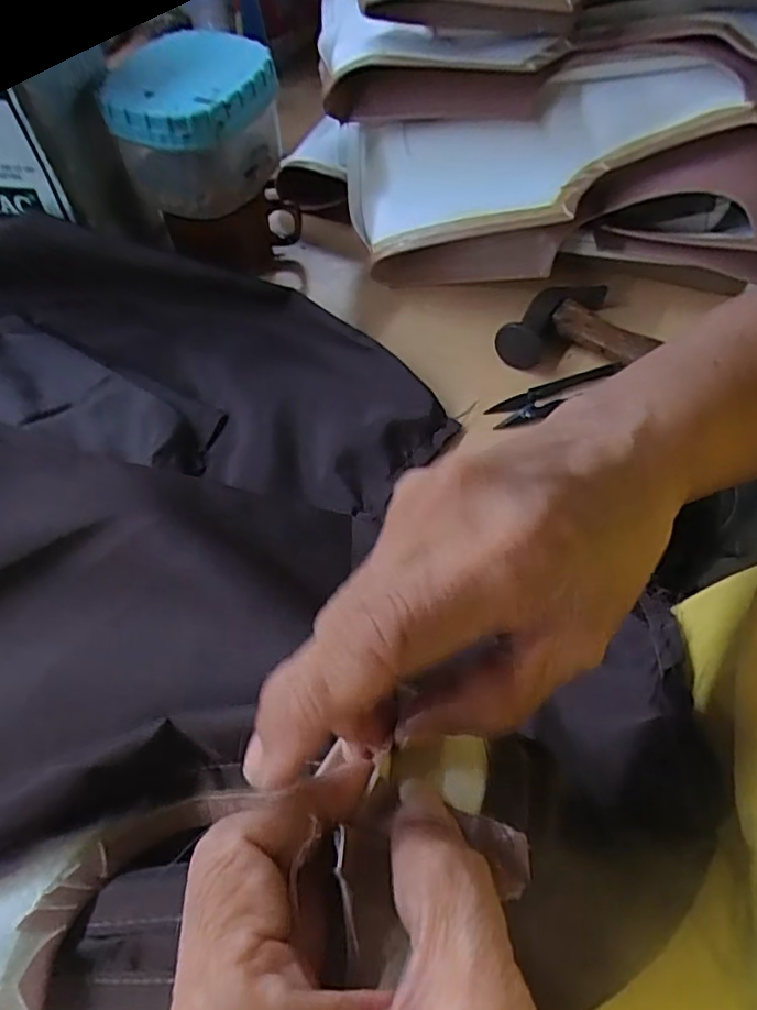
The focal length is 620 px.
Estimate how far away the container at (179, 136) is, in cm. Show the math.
Opposite edges: (191, 29), (191, 220)
True span ≈ 13.2 cm
Span in the image = 220 - 29 = 191 px
Distance from the camera = focal length × true span / span in the image = 620 × 13.2 / 191 = 42.8 cm
